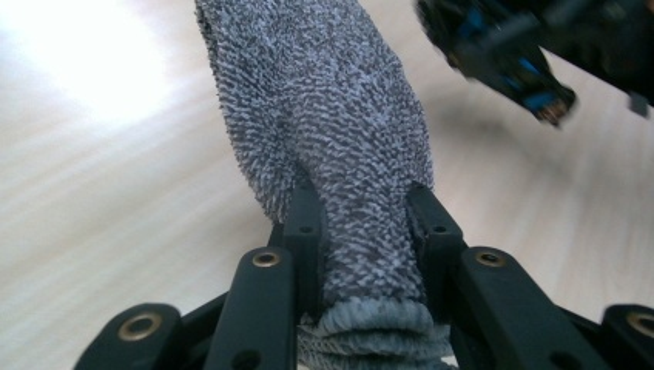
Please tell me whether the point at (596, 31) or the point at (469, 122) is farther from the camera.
The point at (469, 122)
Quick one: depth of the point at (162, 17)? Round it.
12 inches
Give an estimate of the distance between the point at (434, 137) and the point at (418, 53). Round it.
5 inches
